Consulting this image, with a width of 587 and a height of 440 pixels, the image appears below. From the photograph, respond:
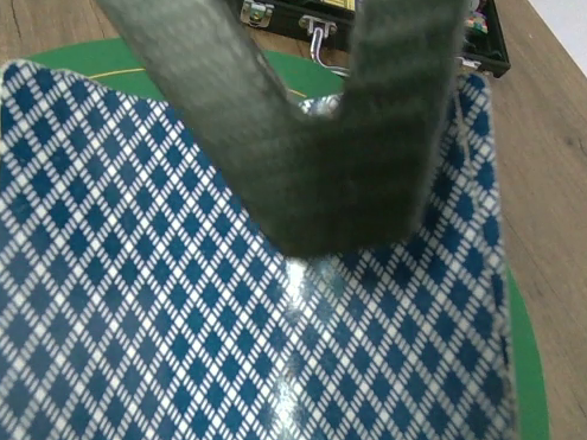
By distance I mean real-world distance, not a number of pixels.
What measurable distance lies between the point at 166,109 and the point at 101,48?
1.175 feet

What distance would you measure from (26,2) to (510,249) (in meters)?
0.457

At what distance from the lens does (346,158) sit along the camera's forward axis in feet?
0.171

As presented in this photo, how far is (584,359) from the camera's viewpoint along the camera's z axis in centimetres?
37.3

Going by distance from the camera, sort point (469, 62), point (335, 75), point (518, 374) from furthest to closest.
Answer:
point (469, 62)
point (335, 75)
point (518, 374)

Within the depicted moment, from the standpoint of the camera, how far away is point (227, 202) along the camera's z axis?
6.1 cm

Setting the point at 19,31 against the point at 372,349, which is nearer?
the point at 372,349

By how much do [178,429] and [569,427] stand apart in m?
0.380

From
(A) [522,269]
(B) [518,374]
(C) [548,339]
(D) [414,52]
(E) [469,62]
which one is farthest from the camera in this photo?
(E) [469,62]

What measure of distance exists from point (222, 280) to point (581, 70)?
638mm

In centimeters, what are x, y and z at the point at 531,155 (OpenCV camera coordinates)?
(23.1, -6.2, 46.7)

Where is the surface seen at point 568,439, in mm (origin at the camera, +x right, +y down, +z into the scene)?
(193, 154, 337)

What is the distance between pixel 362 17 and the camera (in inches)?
1.91

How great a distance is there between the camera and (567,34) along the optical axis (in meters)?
0.572

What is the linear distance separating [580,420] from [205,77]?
0.400m

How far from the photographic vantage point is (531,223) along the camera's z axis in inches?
16.71

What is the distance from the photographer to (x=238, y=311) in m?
0.057

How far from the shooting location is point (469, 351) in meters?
0.053

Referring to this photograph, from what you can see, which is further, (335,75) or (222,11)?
(335,75)

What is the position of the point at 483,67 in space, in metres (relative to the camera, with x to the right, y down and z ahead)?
(0.184, -0.149, 0.464)

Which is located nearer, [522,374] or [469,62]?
[522,374]

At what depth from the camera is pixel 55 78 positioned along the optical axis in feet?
0.172
